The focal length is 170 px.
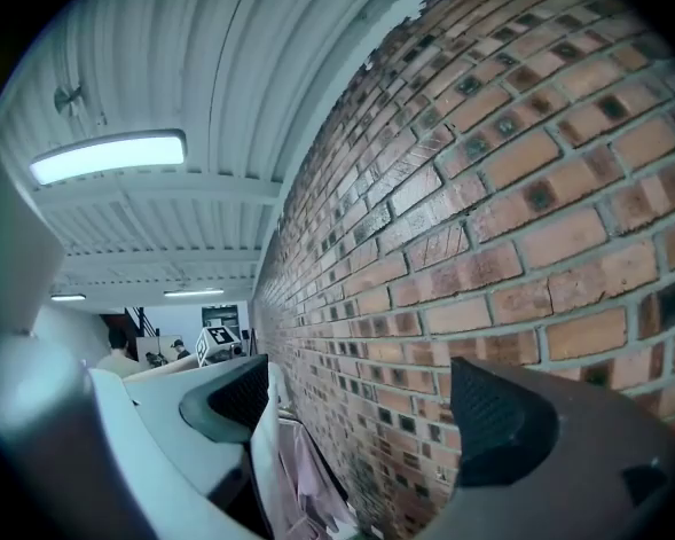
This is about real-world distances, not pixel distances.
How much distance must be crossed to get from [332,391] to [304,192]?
2.963ft

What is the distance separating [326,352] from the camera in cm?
64.0

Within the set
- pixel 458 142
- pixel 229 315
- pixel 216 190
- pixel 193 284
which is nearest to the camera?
pixel 458 142

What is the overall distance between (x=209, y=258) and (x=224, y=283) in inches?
54.36

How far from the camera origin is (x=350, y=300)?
19.33 inches

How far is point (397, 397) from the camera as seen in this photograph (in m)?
0.330

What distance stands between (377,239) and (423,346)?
25.1 cm

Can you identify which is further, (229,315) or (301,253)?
(229,315)

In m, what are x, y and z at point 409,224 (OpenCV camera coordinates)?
(0.139, -0.090, 0.314)

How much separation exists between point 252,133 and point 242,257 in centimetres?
203.7

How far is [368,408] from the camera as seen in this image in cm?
41.7

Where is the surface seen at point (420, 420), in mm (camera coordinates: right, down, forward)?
(168, 318, 270)

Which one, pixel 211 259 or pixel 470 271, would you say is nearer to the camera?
pixel 470 271

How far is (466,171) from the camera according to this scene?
0.689 ft

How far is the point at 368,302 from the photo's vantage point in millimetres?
422

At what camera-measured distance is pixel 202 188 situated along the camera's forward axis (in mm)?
1165

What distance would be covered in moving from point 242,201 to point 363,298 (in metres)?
1.494

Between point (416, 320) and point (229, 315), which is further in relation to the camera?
point (229, 315)

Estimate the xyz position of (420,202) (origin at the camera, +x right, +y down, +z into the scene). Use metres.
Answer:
(0.152, -0.128, 0.291)

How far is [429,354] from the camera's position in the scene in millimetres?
272

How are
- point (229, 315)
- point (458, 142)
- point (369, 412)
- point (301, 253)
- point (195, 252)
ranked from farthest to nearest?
1. point (229, 315)
2. point (195, 252)
3. point (301, 253)
4. point (369, 412)
5. point (458, 142)

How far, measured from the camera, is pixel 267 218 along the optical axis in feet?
6.649

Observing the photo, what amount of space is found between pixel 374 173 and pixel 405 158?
97 mm
